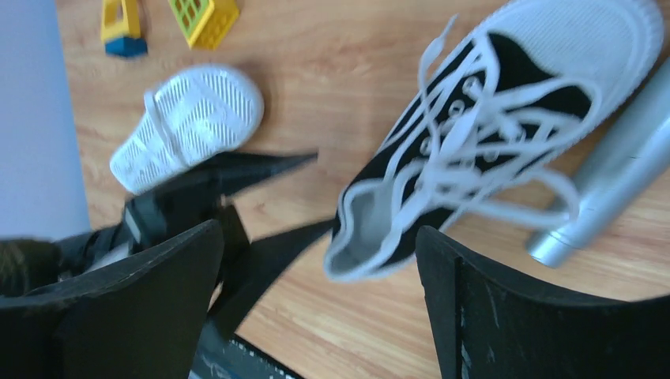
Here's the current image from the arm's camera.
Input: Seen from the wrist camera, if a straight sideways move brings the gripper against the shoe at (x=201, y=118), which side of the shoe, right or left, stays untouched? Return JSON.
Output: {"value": "left"}
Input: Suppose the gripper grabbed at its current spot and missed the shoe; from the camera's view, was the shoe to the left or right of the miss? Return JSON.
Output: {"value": "left"}
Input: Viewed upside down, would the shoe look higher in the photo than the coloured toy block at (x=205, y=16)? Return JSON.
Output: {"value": "yes"}
